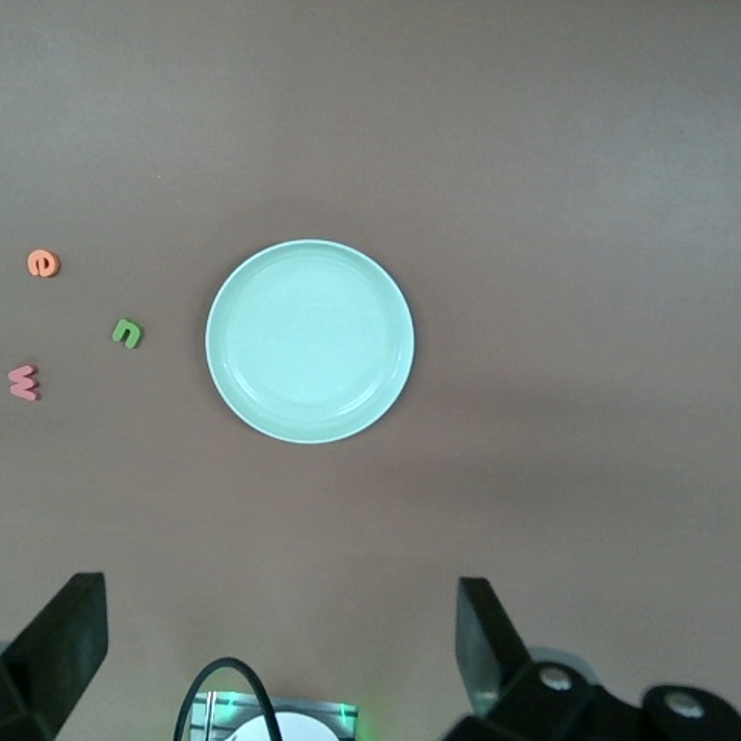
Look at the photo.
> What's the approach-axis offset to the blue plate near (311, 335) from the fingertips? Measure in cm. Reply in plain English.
The blue plate near (311, 335) lies ahead of the gripper tips, along the gripper axis, by 43.1 cm.
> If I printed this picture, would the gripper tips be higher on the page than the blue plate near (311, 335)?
No.
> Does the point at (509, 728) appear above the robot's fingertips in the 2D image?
No.
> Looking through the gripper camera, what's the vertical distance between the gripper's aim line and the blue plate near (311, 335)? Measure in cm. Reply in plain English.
In the wrist camera image, the vertical offset of the blue plate near (311, 335) from the gripper's pointing line is 4.7 cm up.
